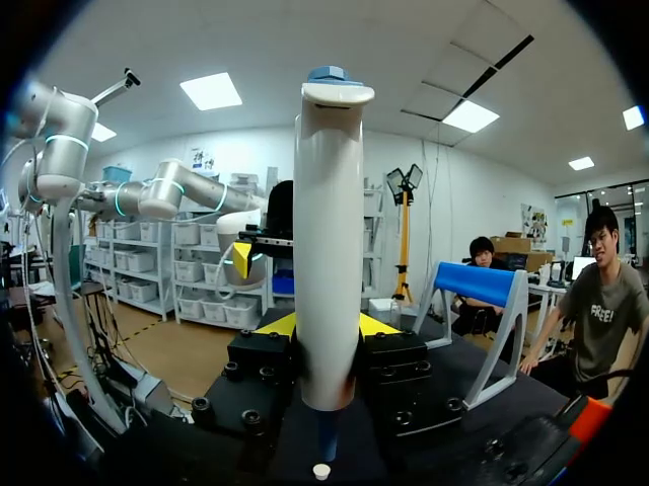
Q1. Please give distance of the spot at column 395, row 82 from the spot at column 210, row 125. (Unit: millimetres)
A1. About 2438 millimetres.

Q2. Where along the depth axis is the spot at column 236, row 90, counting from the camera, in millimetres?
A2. About 1750 millimetres.

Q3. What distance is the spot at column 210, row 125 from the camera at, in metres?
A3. About 2.373 metres.

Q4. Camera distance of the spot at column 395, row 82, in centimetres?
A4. About 162.6 centimetres.

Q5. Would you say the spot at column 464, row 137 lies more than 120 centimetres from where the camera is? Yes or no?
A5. Yes.

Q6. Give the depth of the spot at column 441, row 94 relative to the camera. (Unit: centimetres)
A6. About 166.1 centimetres.

